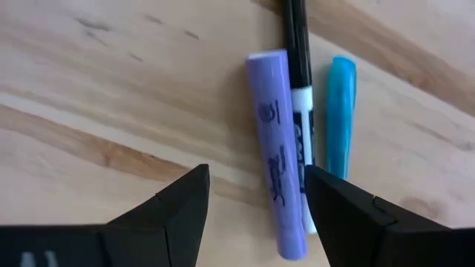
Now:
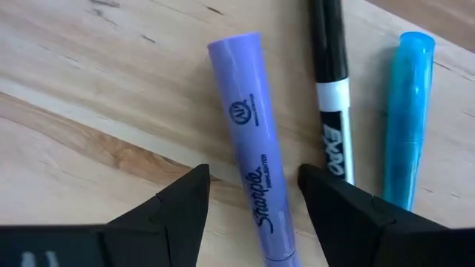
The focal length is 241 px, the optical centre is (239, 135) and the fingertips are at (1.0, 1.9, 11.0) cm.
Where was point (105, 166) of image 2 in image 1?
[97, 165]
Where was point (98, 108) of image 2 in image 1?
[90, 115]
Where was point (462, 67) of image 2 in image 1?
[375, 78]
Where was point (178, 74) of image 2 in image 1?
[162, 86]
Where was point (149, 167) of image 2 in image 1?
[137, 164]
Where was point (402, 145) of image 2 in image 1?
[339, 138]
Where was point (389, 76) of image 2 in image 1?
[326, 86]
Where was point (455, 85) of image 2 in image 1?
[370, 91]
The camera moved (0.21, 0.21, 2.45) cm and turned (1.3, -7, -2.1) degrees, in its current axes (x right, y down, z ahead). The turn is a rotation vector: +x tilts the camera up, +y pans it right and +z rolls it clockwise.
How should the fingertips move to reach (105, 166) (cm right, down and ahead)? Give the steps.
Match in image 1: (97, 165)
Lens distortion: small
With the camera's turn undone = (97, 165) rotated by (-1.3, 7, 2.1) degrees = (133, 164)
Disparity in x = 133 - 105 = 28 px
Pixels from centre = 133 - 239 = -106 px
Depth = (focal length * move right - pixels from centre * move ahead) / disparity = (241 * 0.21 - (-106) * 2.45) / 28 = (50.61 - (-259.7)) / 28 = 310.31 / 28 = 11.1 cm
Right of the camera = (x - centre x) * depth / focal length = (105 - 239) * 11.1 / 241 = -6.2 cm
Down from the camera = (y - centre y) * depth / focal length = (166 - 135) * 11.1 / 241 = 1.4 cm
From the fingertips = (right, down, depth) - fingertips = (-6.2, 1.4, 11.1) - (1.0, 1.9, 11.0) = (-7.2, -0.5, 0.1) cm
If I closed now, would that point be between the fingertips? no
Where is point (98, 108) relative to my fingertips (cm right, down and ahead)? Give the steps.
Match in image 1: (90, 115)
Lens distortion: small
With the camera's turn undone = (90, 115) rotated by (-1.3, 7, 2.1) degrees = (129, 117)
Disparity in x = 129 - 98 = 31 px
Pixels from centre = 129 - 239 = -110 px
Depth = (focal length * move right - pixels from centre * move ahead) / disparity = (241 * 0.21 - (-110) * 2.45) / 31 = (50.61 - (-269.5)) / 31 = 320.11 / 31 = 10.3 cm
Right of the camera = (x - centre x) * depth / focal length = (98 - 239) * 10.3 / 241 = -6.0 cm
Down from the camera = (y - centre y) * depth / focal length = (108 - 135) * 10.3 / 241 = -1.2 cm
From the fingertips = (right, down, depth) - fingertips = (-6.0, -1.2, 10.3) - (1.0, 1.9, 11.0) = (-7.0, -3.1, -0.7) cm
If I closed now, would that point be between the fingertips? no
